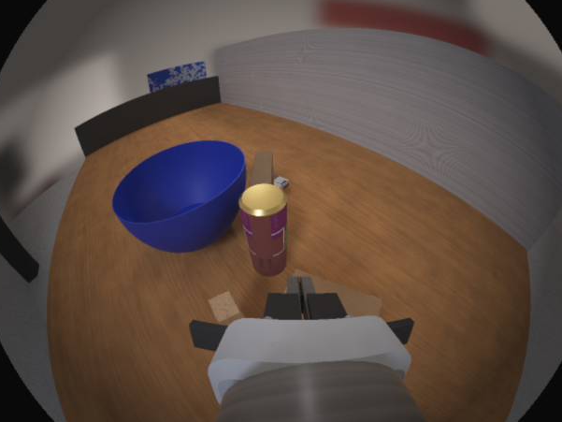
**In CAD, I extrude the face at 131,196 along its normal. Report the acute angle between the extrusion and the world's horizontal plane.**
11°

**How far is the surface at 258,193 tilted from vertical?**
90°

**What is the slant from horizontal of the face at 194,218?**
88°

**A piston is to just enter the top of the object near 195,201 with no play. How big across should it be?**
0.23 meters

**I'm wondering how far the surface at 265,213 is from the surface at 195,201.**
0.27 meters

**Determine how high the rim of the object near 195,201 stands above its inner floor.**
0.12 meters

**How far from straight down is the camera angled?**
47°

